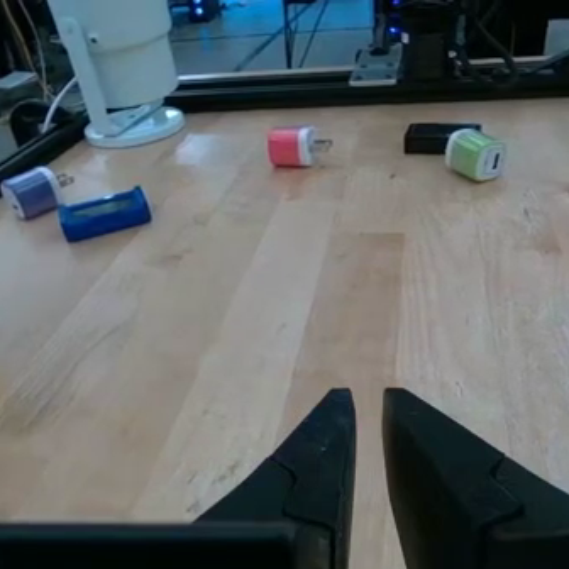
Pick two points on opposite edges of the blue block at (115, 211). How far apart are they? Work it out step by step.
Real size ≈ 6.0 cm
Opposite edges: (61, 225), (147, 204)
Size in pixels = √((147 − 61)² + (225 − 204)²) = 89 px
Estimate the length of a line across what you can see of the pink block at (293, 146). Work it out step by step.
Real size ≈ 3.9 cm
Opposite edges: (266, 146), (312, 146)
Size in pixels = 312 − 266 = 46 px
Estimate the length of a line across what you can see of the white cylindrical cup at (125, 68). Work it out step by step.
Real size ≈ 9.7 cm
Opposite edges: (73, 76), (174, 62)
Size in pixels = √((174 − 73)² + (76 − 62)²) = 102 px
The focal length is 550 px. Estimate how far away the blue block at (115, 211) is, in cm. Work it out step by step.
Depth = focal length × real size / size in pixels = 550 × 6.0 / 89 = 37.1 cm
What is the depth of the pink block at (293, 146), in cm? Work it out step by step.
Depth = focal length × real size / size in pixels = 550 × 3.9 / 46 = 46.6 cm
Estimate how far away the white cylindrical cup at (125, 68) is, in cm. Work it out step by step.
Depth = focal length × real size / size in pixels = 550 × 9.7 / 102 = 52.3 cm
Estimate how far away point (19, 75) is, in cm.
360.3
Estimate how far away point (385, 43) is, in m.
0.63
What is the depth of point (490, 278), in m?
0.31
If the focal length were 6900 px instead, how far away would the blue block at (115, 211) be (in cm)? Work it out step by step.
Depth = focal length × real size / size in pixels = 6900 × 6.0 / 89 = 465.2 cm
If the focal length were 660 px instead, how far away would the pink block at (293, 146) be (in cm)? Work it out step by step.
Depth = focal length × real size / size in pixels = 660 × 3.9 / 46 = 56.0 cm
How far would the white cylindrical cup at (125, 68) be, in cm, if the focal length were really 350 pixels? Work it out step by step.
Depth = focal length × real size / size in pixels = 350 × 9.7 / 102 = 33.3 cm
